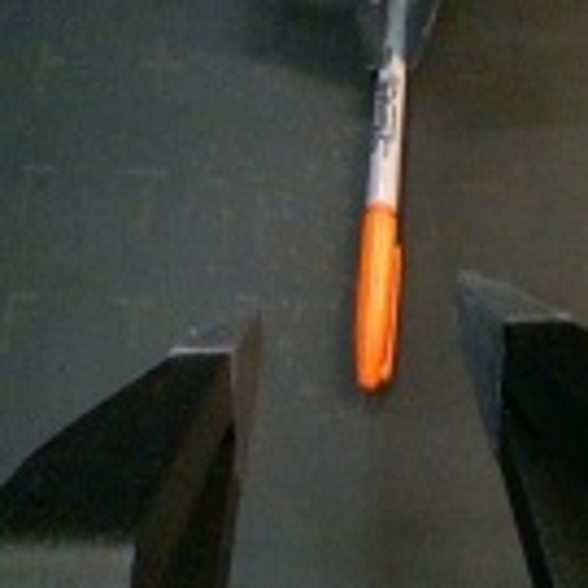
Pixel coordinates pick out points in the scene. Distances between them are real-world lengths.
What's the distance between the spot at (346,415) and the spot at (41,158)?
15.1 centimetres
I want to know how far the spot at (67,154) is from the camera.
29.1 centimetres
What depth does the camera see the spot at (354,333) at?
26.7 centimetres
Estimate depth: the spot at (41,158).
29.2 centimetres
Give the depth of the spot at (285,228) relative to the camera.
27.8 centimetres
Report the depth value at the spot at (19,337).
27.7 centimetres
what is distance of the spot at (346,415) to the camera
26.2 centimetres
